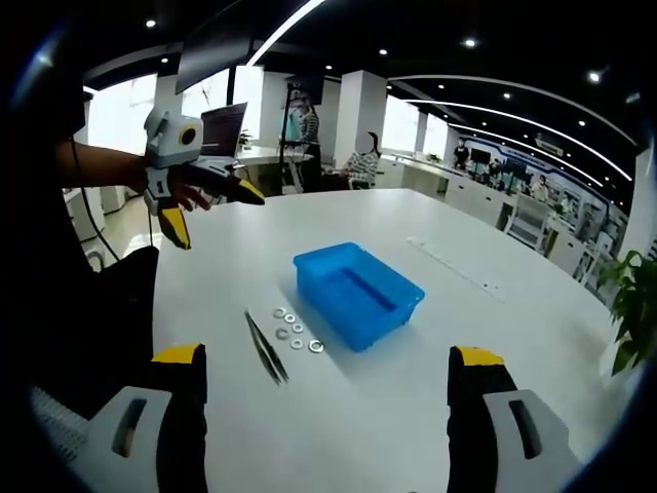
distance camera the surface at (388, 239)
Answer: 21.1 inches
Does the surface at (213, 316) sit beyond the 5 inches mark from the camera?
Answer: yep
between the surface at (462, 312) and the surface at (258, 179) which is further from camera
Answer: the surface at (258, 179)
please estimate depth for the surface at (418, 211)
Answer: 31.5 inches
